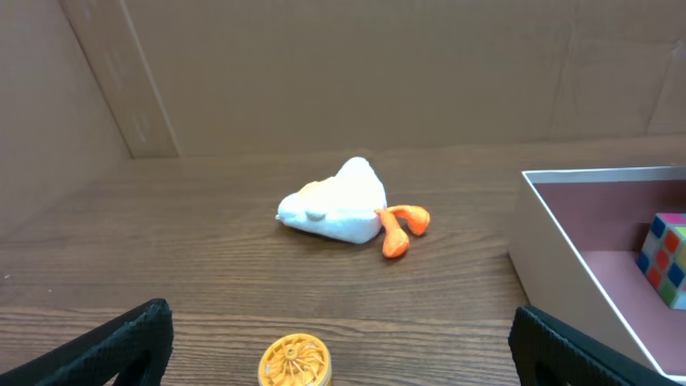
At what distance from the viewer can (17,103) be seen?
49.8 centimetres

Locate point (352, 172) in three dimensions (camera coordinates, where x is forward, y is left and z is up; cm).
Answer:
(37.1, -0.8, 2.4)

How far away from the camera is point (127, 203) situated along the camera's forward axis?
0.529m

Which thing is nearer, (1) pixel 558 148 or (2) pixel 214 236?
(2) pixel 214 236

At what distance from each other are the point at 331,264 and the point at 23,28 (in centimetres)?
57.1

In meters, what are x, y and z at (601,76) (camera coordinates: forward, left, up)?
(0.515, -0.385, 0.176)

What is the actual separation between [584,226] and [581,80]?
31.3 cm

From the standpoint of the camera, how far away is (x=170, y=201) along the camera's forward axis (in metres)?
0.521

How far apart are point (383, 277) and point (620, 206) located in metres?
0.223

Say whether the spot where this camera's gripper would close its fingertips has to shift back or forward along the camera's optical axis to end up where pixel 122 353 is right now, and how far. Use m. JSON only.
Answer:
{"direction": "back", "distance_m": 0.021}

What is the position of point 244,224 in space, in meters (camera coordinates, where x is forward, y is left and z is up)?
(0.445, 0.128, -0.039)

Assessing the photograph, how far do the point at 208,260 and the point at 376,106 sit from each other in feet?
1.167

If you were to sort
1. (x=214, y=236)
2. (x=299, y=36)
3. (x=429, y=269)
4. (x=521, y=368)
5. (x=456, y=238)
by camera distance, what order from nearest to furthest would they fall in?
(x=521, y=368) < (x=429, y=269) < (x=456, y=238) < (x=214, y=236) < (x=299, y=36)

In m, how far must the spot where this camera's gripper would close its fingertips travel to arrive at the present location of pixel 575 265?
0.183

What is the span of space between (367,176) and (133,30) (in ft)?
1.580

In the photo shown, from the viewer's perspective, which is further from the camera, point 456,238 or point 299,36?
point 299,36

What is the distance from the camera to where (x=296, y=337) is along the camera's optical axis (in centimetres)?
26.1

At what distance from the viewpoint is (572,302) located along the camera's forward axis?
0.214m

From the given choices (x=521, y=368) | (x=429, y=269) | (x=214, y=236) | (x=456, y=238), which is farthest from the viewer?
(x=214, y=236)

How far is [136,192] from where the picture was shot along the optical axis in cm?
55.9

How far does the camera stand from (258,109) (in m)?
0.607

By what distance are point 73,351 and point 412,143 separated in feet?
1.895

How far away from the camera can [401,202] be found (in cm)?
45.4

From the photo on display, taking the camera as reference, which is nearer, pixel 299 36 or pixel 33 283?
pixel 33 283

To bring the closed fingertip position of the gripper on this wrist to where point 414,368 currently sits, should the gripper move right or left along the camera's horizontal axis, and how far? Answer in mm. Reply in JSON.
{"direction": "right", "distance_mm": 52}

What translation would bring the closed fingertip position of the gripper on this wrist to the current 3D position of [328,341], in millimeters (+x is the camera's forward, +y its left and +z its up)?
(188, 12, -86)

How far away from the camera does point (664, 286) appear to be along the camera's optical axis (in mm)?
282
